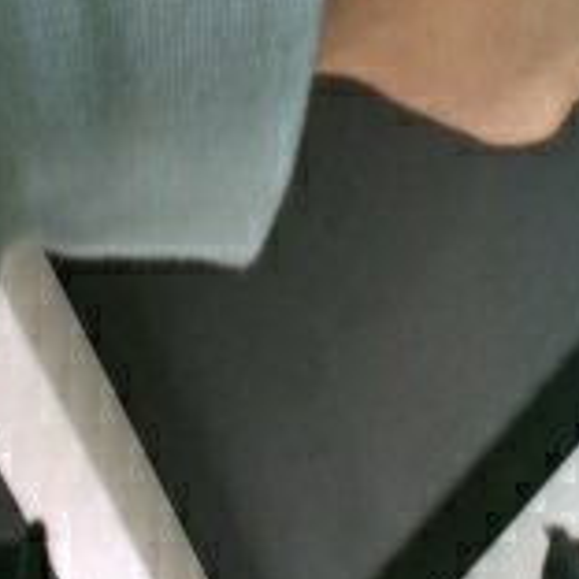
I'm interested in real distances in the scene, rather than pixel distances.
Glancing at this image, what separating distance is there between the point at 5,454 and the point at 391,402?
117mm

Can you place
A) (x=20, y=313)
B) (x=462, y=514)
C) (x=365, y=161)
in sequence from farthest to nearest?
(x=462, y=514) → (x=365, y=161) → (x=20, y=313)

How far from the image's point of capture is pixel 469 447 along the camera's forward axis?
0.201 m

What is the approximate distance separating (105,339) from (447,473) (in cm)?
11.5

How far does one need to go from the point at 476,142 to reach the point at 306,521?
3.47 inches

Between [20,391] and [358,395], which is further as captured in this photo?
[358,395]

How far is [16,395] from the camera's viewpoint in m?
0.154

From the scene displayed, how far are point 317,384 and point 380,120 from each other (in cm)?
5.1

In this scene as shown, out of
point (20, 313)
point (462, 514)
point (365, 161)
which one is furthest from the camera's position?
point (462, 514)

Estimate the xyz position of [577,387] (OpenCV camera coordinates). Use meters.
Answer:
(0.095, 0.018, 0.201)

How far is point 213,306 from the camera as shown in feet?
0.602

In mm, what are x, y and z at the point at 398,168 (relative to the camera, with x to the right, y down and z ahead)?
(34, -21, 182)

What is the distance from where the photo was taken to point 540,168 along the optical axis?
0.614ft

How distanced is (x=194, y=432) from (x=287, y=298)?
0.039 meters

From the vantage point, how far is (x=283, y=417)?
19.3 cm

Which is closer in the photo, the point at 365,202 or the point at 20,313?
the point at 20,313

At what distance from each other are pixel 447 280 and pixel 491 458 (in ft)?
0.130

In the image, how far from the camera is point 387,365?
0.193 m

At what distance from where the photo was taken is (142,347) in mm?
184

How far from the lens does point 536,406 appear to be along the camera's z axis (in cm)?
20.0

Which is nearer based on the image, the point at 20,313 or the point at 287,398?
the point at 20,313

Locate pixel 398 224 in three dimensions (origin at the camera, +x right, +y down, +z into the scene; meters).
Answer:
(0.034, -0.011, 0.185)

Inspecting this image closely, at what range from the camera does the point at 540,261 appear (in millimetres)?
192
